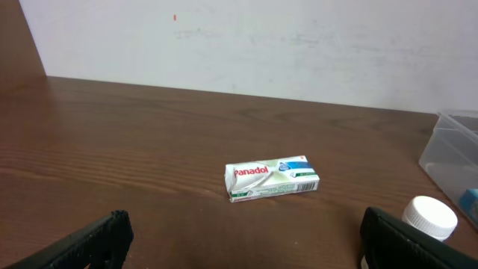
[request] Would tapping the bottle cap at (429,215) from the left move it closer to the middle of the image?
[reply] no
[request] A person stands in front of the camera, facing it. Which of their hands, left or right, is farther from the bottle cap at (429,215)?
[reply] right
